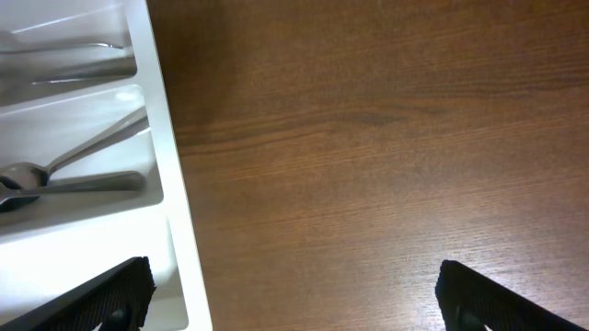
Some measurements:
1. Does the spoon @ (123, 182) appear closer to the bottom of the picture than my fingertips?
No.
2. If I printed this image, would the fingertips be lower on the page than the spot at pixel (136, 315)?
No.
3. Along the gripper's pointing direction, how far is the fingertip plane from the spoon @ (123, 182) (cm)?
Something like 18.2 cm.
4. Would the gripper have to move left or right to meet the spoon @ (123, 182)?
Going by the photo, left.
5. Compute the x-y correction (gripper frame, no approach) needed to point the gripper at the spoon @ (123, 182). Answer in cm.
It's 16.4 cm left and 6.5 cm down in the gripper's frame.
